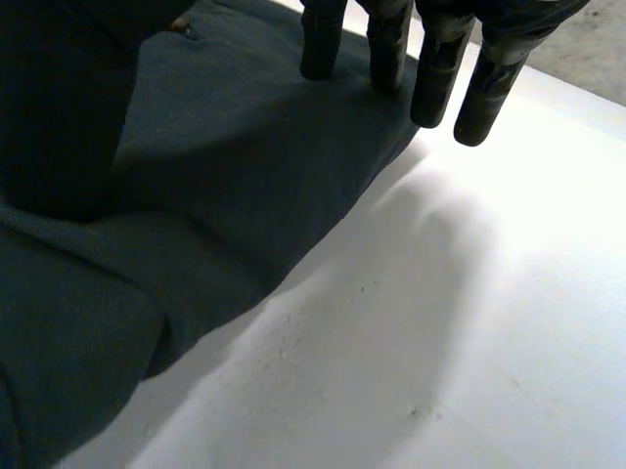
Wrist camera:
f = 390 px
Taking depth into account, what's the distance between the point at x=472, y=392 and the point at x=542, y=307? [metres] 0.061
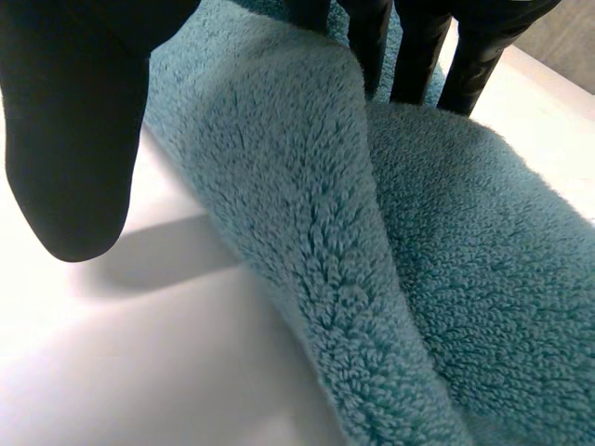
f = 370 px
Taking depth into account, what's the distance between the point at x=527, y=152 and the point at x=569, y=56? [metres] 0.411
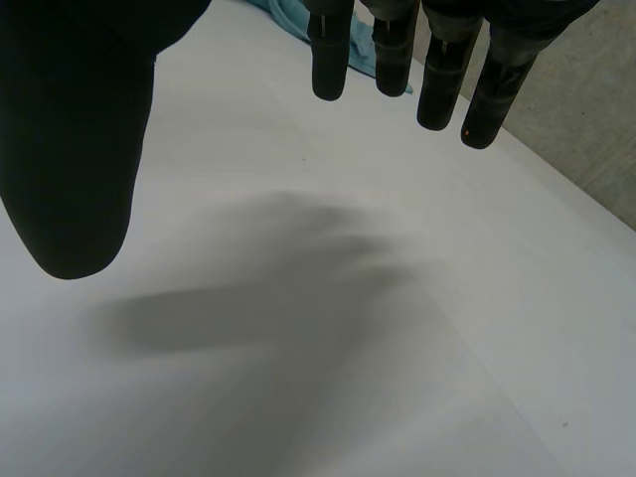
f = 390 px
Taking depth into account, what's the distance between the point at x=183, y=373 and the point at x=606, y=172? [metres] 0.697
